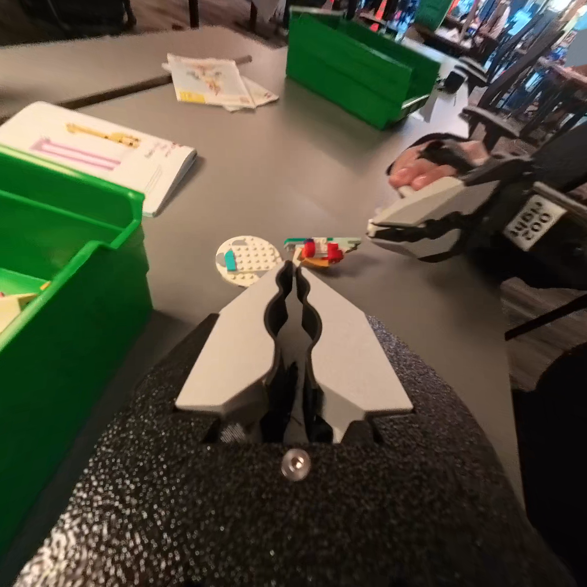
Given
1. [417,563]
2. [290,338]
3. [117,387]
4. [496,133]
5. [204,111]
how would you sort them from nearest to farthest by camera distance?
[417,563], [117,387], [290,338], [204,111], [496,133]

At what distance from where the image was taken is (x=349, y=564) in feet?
0.126

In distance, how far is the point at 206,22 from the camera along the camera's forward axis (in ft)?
10.468

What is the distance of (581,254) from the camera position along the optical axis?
18.1 centimetres

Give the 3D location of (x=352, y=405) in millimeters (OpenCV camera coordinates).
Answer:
(15, 29, 64)

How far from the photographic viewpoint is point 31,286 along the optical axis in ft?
0.591

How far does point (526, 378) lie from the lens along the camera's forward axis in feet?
4.051

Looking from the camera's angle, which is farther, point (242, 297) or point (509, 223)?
point (509, 223)

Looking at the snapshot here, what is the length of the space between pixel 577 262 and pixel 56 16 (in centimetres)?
229.4

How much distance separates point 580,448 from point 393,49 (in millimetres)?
784

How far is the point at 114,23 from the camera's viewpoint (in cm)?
149.8

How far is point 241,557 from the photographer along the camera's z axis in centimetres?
3.9

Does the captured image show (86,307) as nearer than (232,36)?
Yes

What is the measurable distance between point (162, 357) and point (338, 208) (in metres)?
0.269

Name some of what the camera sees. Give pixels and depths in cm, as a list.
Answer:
- booklet (111,152): 26.6 cm
- teal brick (229,259): 22.8 cm
- green bin (79,254): 9.6 cm
- white round studded plate (251,255): 24.1 cm

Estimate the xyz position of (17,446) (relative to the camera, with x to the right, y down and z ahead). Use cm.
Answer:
(-10.8, 6.0, 9.7)

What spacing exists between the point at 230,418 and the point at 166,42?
74.1 centimetres

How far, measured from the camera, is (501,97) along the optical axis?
372.1 cm
